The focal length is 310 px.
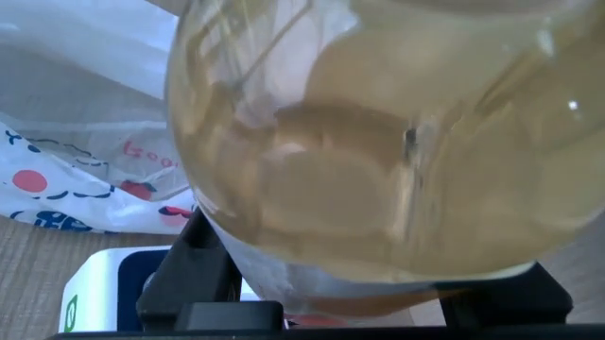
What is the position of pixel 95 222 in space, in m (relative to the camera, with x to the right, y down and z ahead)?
(-0.139, 0.036, 0.205)

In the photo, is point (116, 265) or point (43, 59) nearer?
point (116, 265)

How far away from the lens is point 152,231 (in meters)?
0.219

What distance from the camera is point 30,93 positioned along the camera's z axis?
25.7 cm

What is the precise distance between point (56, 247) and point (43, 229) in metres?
0.016

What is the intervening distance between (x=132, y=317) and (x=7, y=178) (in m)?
0.106

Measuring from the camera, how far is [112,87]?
0.309 meters

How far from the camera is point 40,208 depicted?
19.5 cm

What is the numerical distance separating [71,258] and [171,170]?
11.8cm

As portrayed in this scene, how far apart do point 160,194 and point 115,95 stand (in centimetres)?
11.6

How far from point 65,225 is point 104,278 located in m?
0.071

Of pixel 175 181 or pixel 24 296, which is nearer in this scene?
pixel 24 296

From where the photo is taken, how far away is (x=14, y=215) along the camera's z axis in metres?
0.194

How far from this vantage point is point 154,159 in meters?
0.305

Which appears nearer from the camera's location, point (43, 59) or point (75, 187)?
point (75, 187)

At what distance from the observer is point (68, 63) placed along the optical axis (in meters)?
0.288

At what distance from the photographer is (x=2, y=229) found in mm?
198

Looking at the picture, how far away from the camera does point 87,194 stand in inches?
7.43

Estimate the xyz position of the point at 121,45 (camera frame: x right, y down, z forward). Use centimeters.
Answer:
(-17.9, -12.3, 30.3)

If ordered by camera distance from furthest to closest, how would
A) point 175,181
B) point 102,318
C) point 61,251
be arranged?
point 175,181 > point 61,251 > point 102,318

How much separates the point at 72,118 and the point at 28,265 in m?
0.136

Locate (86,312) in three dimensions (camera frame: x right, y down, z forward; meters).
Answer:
(-0.110, 0.074, 0.156)

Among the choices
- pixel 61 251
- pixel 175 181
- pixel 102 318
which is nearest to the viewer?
pixel 102 318
